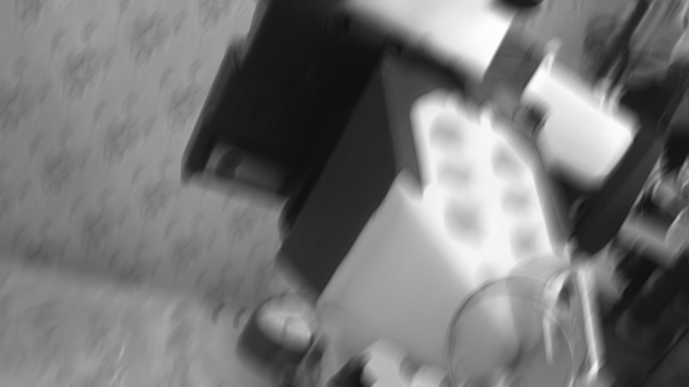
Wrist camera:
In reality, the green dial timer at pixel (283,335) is 10 cm wide.
